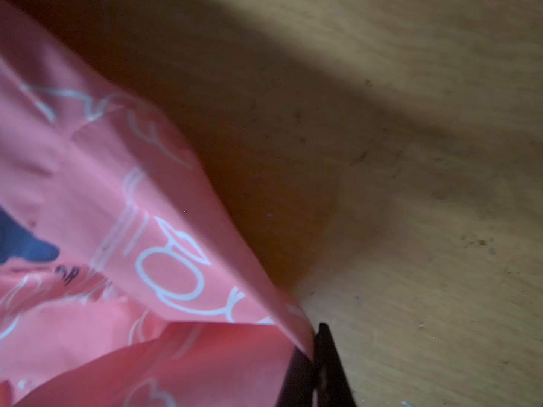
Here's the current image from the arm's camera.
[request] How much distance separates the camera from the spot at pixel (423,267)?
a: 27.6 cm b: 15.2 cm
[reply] b
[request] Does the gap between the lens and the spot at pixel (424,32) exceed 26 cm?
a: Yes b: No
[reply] b
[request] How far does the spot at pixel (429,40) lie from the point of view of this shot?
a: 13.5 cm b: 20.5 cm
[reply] a
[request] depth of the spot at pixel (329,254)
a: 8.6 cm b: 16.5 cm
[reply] b
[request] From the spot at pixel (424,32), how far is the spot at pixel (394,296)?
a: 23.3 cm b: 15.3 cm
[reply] b
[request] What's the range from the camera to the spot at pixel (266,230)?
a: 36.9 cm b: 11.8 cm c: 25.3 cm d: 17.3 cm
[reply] d
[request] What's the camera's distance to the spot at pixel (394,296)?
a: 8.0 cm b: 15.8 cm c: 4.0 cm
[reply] b
